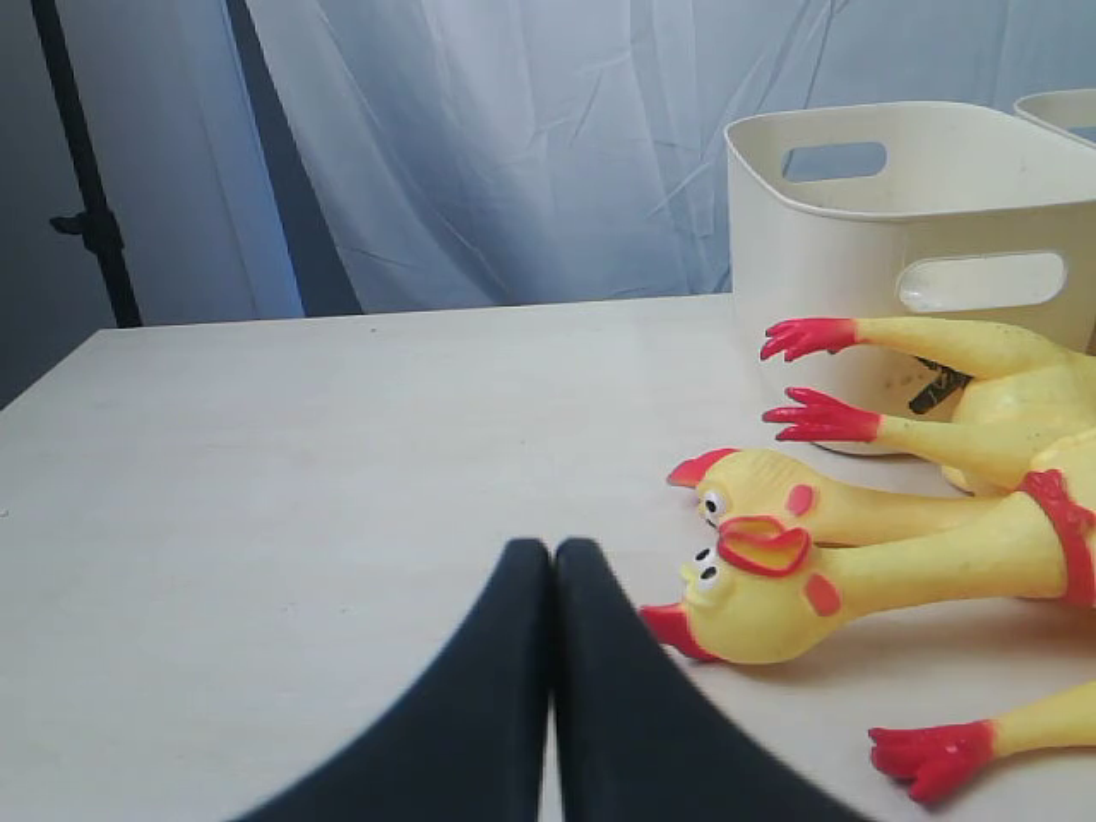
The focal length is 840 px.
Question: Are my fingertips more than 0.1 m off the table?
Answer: yep

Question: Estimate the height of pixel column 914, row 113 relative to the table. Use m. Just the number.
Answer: 0.139

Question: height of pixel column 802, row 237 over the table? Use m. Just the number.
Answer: 0.128

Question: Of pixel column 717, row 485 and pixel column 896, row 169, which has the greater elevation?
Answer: pixel column 896, row 169

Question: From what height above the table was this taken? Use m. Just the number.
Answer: 0.279

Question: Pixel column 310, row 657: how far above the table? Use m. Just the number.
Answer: 0.000

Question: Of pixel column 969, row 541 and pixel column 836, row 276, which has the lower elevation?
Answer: pixel column 969, row 541

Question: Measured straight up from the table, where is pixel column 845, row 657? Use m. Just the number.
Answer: 0.000

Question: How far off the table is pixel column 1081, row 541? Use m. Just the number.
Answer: 0.065

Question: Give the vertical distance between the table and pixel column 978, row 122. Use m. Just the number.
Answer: 0.139

